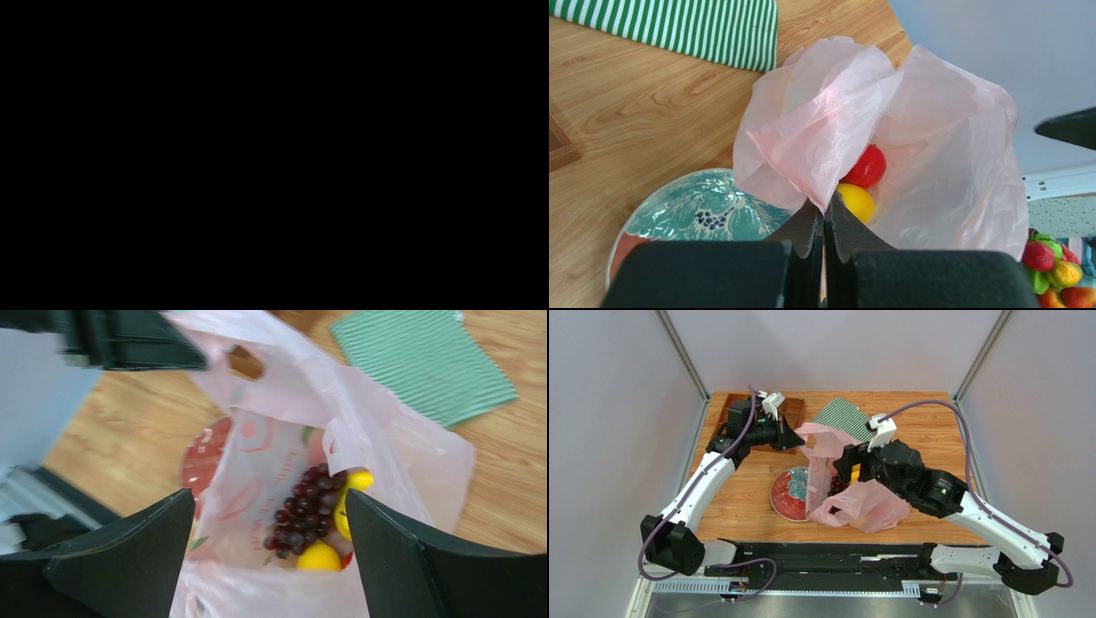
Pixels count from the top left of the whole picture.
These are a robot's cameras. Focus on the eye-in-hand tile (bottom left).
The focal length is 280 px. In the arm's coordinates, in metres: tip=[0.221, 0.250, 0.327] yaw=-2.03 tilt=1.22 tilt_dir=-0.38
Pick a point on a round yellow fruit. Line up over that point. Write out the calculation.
Round yellow fruit: pixel (319, 556)
Where the gripper would land: (309, 533)
Gap right in the image ≈ 0.011 m
Gap up in the image ≈ -0.030 m
Image right, in the arm's axes = (cos(yaw), sin(yaw)) = (cos(-2.03), sin(-2.03)) = (-0.443, -0.896)
Image up, in the arm's axes = (-sin(yaw), cos(yaw)) = (0.896, -0.443)
Move = gap right · image right + gap up · image up = 0.011 · (-0.443, -0.896) + (-0.030) · (0.896, -0.443) = (-0.032, 0.003) m
New position = tip + move = (0.221, 0.250) + (-0.032, 0.003) = (0.189, 0.253) m
Length of the move = √((-0.032)² + 0.003²) = 0.032 m
Already lined up (within 0.02 m)? 0.032 ≥ 0.02, so no
